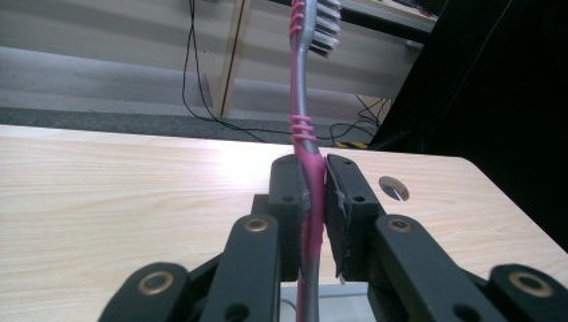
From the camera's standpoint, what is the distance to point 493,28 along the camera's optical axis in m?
1.10

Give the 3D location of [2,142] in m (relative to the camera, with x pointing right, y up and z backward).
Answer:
(-0.283, 0.018, -0.290)

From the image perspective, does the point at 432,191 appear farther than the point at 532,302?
Yes

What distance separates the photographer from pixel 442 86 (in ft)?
4.27

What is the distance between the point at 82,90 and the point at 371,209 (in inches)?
64.43

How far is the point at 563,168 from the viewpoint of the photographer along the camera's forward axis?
3.296 feet

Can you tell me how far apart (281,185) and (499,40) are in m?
1.42

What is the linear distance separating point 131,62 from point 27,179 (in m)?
1.10

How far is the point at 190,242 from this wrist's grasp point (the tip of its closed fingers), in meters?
0.20

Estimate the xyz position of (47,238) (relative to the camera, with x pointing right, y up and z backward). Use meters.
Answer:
(-0.194, -0.063, -0.236)

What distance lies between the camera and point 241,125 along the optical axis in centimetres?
157.7

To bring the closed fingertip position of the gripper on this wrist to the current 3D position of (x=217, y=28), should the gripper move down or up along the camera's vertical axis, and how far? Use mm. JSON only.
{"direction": "up", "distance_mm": 566}

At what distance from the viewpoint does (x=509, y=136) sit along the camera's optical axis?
1139mm

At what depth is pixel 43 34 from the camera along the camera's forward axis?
1036 millimetres

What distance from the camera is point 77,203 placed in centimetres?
26.6

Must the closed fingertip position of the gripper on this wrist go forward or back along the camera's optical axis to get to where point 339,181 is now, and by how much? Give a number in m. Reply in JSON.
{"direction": "back", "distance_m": 0.026}

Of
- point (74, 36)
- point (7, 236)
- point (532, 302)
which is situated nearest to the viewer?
point (532, 302)

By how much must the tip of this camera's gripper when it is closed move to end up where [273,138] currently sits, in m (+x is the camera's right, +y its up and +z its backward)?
(-0.065, 0.128, -1.458)

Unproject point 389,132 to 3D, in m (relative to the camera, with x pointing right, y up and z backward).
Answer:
(0.568, 0.158, -1.573)

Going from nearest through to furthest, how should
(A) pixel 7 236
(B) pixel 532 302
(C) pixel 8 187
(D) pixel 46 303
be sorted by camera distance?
(B) pixel 532 302 → (D) pixel 46 303 → (A) pixel 7 236 → (C) pixel 8 187

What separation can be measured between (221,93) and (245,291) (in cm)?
147.9

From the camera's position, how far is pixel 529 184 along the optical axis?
109.3 centimetres

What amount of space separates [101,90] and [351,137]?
1443 mm

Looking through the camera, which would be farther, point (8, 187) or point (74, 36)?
point (74, 36)

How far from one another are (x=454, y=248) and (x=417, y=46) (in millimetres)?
1572

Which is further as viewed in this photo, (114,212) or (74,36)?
(74,36)

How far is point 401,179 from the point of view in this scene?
0.46 meters
